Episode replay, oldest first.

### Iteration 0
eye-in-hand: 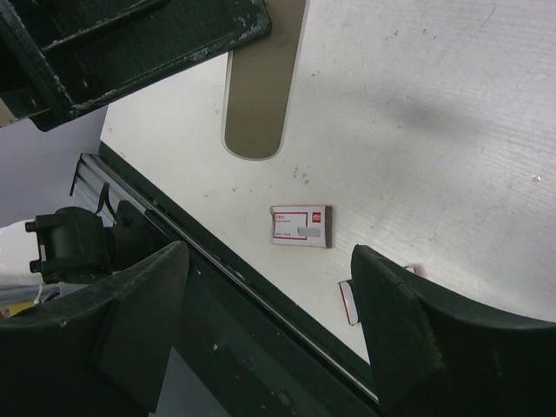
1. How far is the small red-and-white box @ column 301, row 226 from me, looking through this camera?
~33.1 centimeters.
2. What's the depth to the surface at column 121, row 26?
~12.3 centimeters.
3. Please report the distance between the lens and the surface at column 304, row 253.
~34.2 centimeters.
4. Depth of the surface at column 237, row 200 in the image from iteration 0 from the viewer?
~40.3 centimeters.

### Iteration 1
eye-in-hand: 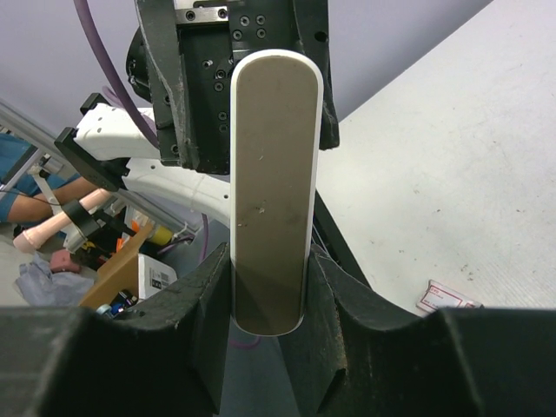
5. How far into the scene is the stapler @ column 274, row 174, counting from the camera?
~11.2 centimeters.
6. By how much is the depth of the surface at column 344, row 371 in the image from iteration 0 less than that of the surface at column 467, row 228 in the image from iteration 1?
14.3 centimeters.
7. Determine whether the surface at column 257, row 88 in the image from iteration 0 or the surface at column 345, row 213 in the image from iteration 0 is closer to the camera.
The surface at column 257, row 88 in the image from iteration 0.
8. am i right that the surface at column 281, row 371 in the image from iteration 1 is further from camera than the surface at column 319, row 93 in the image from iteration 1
Yes.
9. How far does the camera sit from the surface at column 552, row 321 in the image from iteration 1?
~3.4 centimeters.
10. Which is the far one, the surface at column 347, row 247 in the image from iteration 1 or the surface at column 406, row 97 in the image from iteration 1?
The surface at column 406, row 97 in the image from iteration 1.
